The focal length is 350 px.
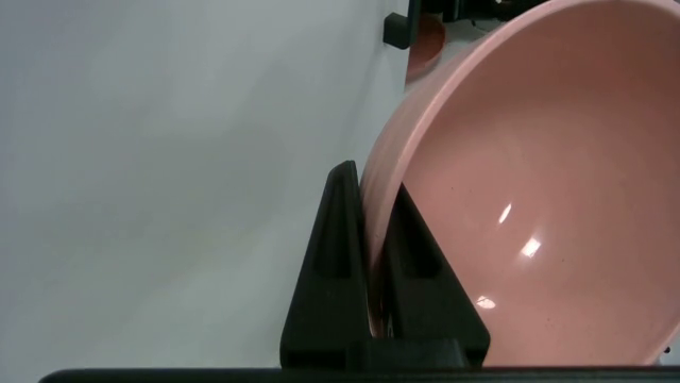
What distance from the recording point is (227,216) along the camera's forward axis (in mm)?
186

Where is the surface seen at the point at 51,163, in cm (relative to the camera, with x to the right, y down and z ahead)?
(-8.8, -1.1, 10.6)

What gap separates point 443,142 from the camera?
143mm

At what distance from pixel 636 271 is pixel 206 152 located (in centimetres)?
19.9

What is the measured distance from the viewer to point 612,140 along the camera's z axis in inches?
5.96

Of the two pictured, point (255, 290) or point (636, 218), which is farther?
point (255, 290)

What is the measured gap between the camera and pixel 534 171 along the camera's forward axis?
16.4 centimetres

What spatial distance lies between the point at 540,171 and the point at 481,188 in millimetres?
30

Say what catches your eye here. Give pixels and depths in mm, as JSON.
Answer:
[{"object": "pink bowl", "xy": [531, 182], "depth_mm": 166}]

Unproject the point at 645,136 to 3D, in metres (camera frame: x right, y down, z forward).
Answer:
(0.128, -0.026, 0.146)

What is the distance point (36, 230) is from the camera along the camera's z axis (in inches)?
4.50

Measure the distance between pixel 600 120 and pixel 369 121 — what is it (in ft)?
0.44

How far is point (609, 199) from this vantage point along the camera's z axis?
160 mm

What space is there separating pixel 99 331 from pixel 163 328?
41mm

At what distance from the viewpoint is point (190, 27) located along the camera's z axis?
0.11 metres

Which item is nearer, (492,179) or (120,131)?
(120,131)

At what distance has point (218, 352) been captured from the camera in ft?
0.91

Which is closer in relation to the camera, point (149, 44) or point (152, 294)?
point (149, 44)
